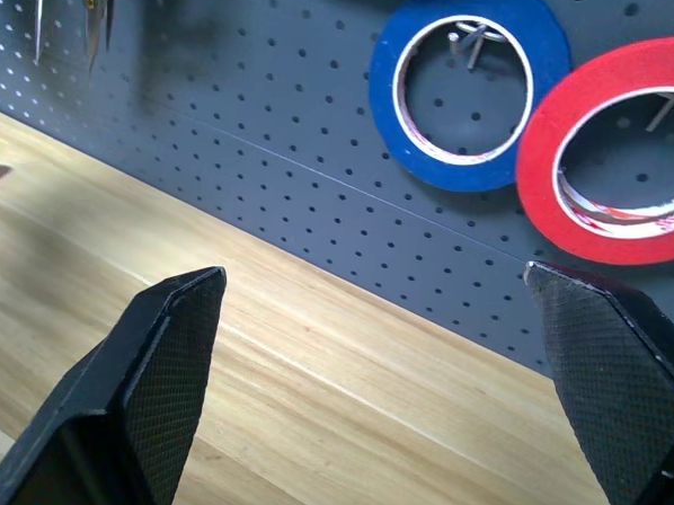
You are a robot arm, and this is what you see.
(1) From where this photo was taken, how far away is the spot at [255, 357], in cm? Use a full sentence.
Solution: The estimated depth of the spot at [255, 357] from the camera is 33.6 cm.
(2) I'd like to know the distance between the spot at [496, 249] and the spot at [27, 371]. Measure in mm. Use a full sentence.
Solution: A straight line from the spot at [496, 249] to the spot at [27, 371] would be 342 mm long.
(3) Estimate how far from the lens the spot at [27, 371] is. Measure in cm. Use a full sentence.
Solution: The spot at [27, 371] is at a depth of 30.8 cm.
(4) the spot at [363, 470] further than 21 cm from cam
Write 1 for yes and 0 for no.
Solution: 1
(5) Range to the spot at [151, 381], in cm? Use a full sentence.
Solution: From where the picture was taken, the spot at [151, 381] is about 6.4 cm away.
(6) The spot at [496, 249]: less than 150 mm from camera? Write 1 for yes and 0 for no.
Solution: 0
